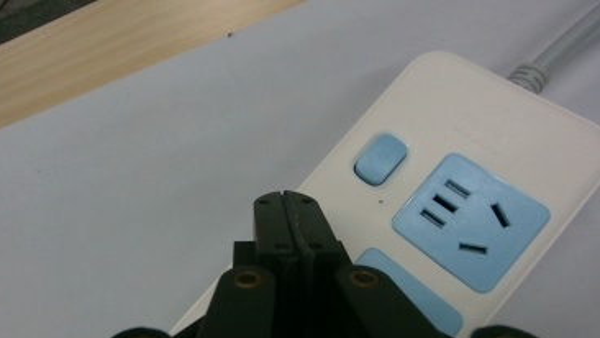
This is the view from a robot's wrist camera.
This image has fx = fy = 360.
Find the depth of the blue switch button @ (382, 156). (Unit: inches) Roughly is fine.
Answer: 5 in
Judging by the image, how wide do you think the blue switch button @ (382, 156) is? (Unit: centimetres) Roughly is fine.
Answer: 1 cm
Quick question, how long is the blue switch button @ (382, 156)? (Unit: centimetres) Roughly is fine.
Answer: 2 cm
